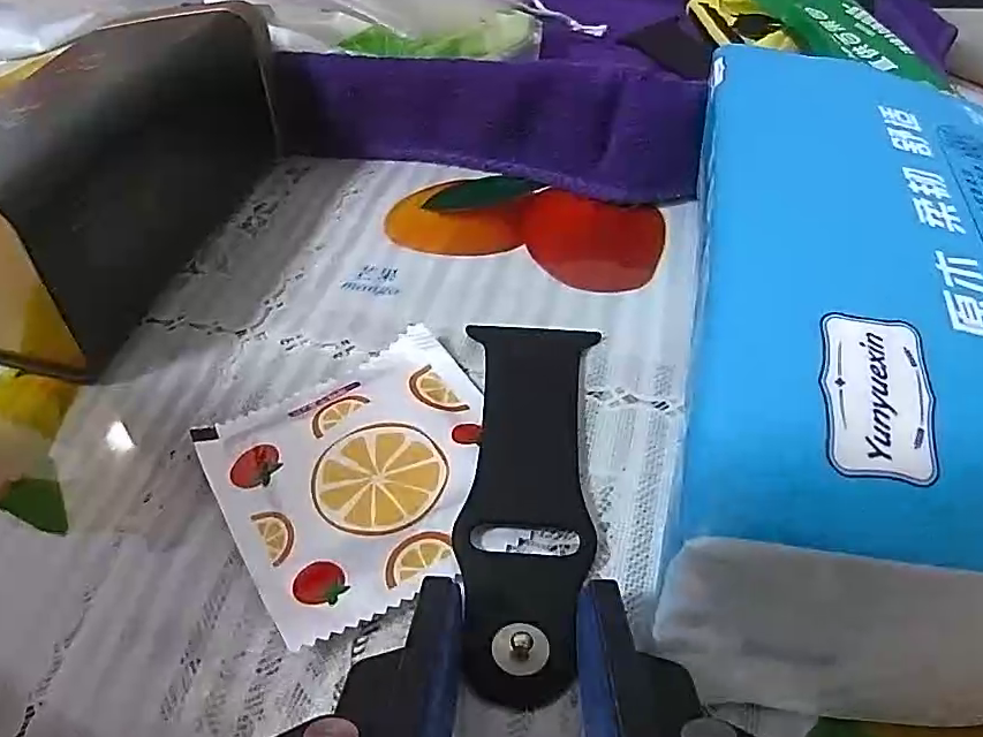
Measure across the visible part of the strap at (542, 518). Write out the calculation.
Real size: about 2.7 cm
Edges: (458, 517), (592, 520)
Apparent size = sqrt((592 - 458)^2 + (520 - 517)^2) = 134 px
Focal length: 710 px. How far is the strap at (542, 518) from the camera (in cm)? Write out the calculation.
Distance = focal length * real size / apparent size = 710 * 2.7 / 134 = 14.3 cm
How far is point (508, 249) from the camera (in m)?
0.199
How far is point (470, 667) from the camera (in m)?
0.120
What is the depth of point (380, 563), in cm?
13.5
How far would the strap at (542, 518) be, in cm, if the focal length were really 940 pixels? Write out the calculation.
Distance = focal length * real size / apparent size = 940 * 2.7 / 134 = 18.9 cm
